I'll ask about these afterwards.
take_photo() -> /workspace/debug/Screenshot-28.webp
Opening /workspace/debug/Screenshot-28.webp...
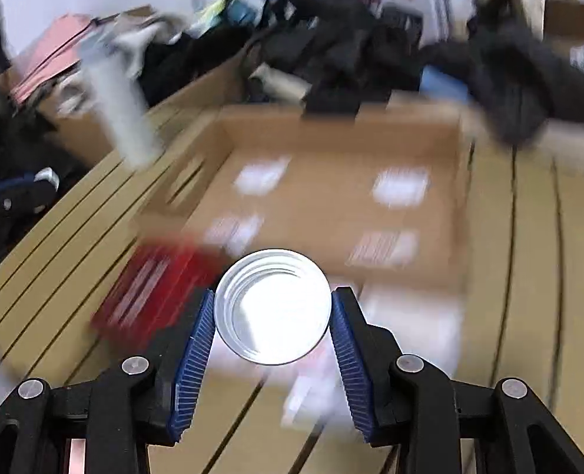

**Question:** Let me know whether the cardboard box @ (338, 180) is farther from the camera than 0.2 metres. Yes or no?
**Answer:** yes

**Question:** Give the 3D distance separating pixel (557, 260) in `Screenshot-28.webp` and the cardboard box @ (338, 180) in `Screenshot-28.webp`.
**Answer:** roughly 0.268 metres

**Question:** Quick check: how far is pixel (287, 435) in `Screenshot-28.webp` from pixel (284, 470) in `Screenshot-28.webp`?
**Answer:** roughly 0.029 metres

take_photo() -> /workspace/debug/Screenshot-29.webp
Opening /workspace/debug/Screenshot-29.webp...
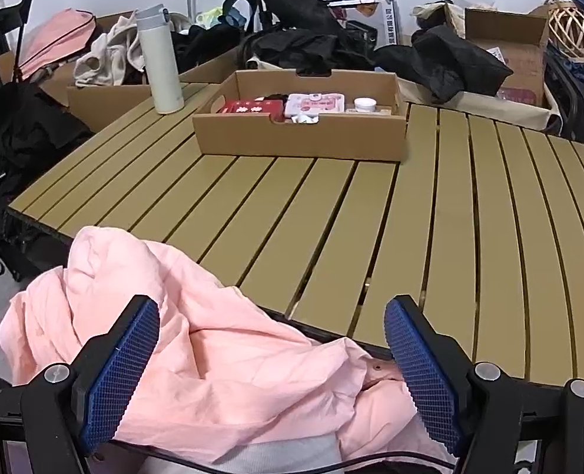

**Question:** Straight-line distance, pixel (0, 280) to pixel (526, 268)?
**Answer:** roughly 1.472 metres

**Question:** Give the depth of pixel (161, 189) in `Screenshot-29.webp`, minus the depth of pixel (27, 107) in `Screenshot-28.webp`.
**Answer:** -0.492 metres

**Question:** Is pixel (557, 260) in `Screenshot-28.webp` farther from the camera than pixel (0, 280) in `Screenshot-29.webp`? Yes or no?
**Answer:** no

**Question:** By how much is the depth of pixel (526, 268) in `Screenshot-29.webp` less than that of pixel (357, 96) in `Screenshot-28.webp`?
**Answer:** 0.197 metres

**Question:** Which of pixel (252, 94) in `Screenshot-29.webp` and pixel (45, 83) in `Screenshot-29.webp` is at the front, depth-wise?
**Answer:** pixel (252, 94) in `Screenshot-29.webp`

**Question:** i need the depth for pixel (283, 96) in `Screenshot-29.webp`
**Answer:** roughly 0.623 metres

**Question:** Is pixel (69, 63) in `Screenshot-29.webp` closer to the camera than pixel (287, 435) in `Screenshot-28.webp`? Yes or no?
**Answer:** no

